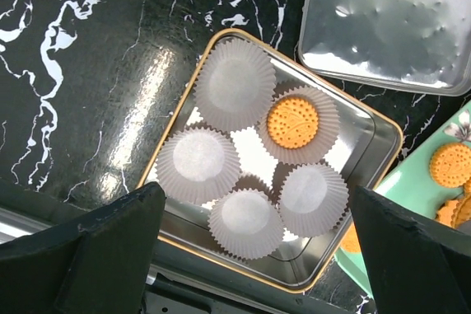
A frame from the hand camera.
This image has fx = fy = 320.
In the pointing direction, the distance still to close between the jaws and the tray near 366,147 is 13.3 cm.
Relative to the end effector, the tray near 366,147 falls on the right.
